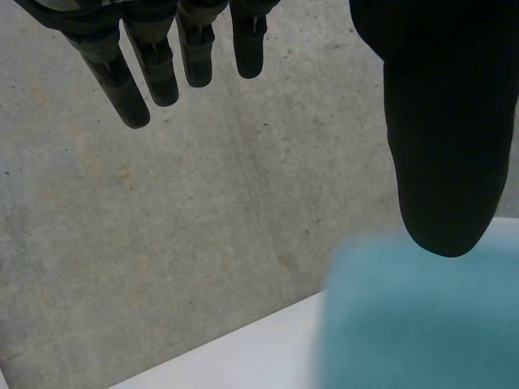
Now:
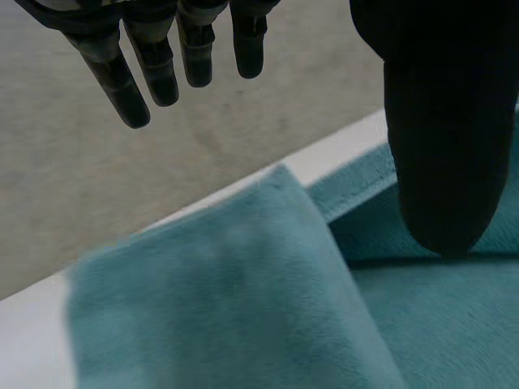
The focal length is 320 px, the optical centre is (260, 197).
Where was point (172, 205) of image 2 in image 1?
[254, 314]
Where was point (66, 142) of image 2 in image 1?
[183, 261]
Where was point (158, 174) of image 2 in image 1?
[246, 288]
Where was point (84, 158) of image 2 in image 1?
[193, 274]
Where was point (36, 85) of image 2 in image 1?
[169, 220]
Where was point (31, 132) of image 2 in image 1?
[161, 254]
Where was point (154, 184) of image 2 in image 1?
[242, 296]
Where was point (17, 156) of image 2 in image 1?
[149, 271]
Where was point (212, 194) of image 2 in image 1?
[288, 307]
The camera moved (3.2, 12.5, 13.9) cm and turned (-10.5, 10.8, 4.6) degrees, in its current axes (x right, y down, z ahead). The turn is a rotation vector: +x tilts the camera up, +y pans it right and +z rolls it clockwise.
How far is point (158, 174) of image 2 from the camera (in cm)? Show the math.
In image 1: (246, 288)
Lens distortion: small
Without the rotation = (246, 288) rotated by (10.5, -10.8, -4.6) degrees = (191, 232)
Shift in y = 232 − 174 = 58 px
Pixels from centre = 232 − 197 = 35 px
Depth = (focal length × move down − pixels from centre × move ahead) ÷ shift = (320 × 12.5 − 35 × 13.9) ÷ 58 = (4000 − 486.5) ÷ 58 = 3513.5 ÷ 58 = 60.6 cm
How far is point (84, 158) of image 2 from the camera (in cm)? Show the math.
In image 1: (193, 274)
Lens distortion: small
Without the rotation = (193, 274) rotated by (10.5, -10.8, -4.6) degrees = (134, 224)
Shift in y = 224 − 158 = 66 px
Pixels from centre = 224 − 197 = 27 px
Depth = (focal length × move down − pixels from centre × move ahead) ÷ shift = (320 × 12.5 − 27 × 13.9) ÷ 66 = (4000 − 375.3) ÷ 66 = 3624.7 ÷ 66 = 54.9 cm
